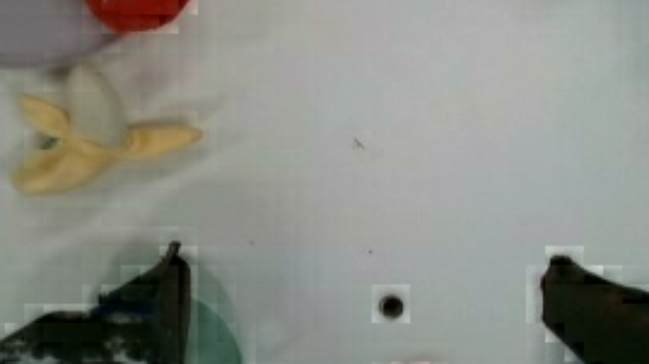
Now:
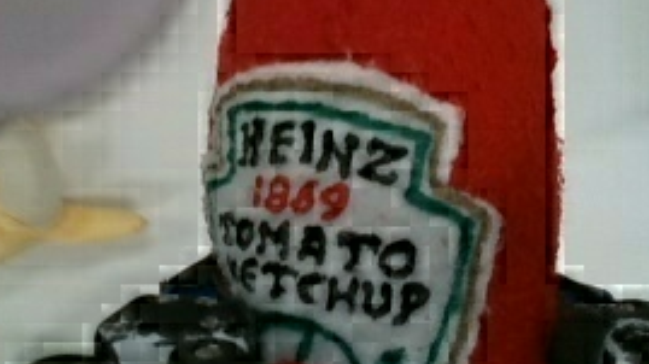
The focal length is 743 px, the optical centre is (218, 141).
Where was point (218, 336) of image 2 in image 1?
on the gripper
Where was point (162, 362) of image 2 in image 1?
on the gripper
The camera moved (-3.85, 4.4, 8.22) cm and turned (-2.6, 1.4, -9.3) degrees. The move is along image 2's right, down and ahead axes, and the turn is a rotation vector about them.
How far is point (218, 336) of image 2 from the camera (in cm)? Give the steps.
Same point in image 1: it moves with the camera, so can't triangulate
Depth by eye ≈ 11.4 cm
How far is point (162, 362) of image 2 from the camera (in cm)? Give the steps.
Same point in image 1: it moves with the camera, so can't triangulate
Depth by eye ≈ 11.2 cm
